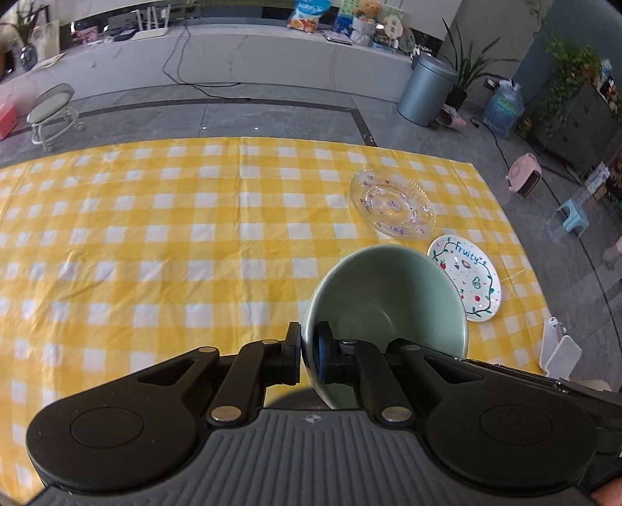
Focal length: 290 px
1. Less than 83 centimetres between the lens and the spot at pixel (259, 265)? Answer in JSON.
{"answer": true}
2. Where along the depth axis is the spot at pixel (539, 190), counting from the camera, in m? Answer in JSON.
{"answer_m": 1.544}
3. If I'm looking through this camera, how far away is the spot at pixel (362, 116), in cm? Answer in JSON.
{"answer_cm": 137.4}
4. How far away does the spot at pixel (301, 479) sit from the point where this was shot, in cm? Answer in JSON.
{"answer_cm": 4.1}
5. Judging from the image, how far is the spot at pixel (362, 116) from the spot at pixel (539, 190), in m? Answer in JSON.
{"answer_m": 1.384}
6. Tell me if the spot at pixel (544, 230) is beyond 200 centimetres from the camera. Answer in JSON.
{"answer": false}
